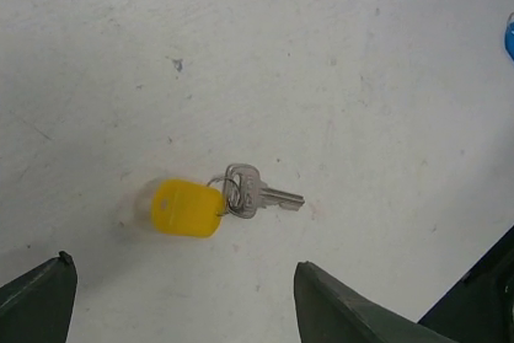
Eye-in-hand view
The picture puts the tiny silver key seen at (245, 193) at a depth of 22 cm.
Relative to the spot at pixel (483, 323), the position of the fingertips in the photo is higher.
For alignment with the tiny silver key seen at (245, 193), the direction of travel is right.
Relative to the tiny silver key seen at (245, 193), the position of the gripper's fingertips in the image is lower.
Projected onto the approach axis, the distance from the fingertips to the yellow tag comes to 5 cm.
